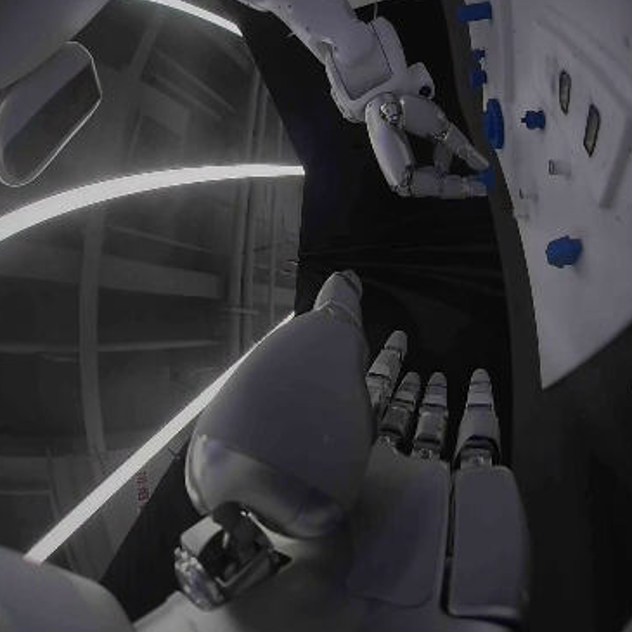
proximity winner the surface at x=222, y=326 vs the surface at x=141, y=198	surface at x=141, y=198
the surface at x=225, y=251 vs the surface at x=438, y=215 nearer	surface at x=438, y=215
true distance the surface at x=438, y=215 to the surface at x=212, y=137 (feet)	8
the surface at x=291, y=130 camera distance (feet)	5
